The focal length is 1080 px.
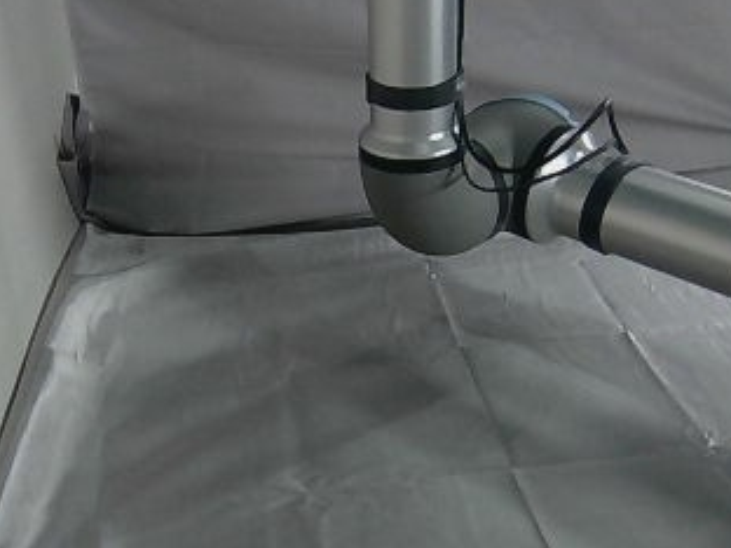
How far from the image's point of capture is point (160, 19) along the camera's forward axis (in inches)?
54.22

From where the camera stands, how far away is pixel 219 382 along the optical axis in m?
1.09

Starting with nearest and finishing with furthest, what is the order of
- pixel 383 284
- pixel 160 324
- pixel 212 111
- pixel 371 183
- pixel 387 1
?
pixel 387 1, pixel 371 183, pixel 160 324, pixel 383 284, pixel 212 111

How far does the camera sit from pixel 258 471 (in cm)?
97.1

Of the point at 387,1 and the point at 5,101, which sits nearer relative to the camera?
the point at 387,1

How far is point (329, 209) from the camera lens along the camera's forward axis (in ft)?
4.81

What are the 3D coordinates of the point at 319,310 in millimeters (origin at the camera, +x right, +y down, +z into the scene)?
(-53, 42, 1239)

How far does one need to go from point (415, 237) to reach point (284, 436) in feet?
0.74

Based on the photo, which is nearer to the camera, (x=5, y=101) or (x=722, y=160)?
(x=5, y=101)

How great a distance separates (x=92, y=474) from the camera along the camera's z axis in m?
0.95

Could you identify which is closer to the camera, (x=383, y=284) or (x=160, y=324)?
(x=160, y=324)

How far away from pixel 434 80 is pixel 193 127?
57.4 cm

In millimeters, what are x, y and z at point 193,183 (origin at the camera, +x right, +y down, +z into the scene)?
(-232, -122, 1447)

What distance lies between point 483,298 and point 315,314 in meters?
0.20

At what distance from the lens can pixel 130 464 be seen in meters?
0.97

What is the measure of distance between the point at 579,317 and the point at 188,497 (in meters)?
0.52

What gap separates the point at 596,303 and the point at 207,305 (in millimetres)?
443

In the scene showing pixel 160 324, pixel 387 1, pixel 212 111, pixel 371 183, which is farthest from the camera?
pixel 212 111

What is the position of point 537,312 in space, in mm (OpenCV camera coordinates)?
(192, 44, 1244)

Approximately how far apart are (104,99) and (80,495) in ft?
2.17

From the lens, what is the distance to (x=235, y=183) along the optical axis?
57.17 inches

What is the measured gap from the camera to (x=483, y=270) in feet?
4.38

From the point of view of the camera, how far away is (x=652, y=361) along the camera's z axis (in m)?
1.16
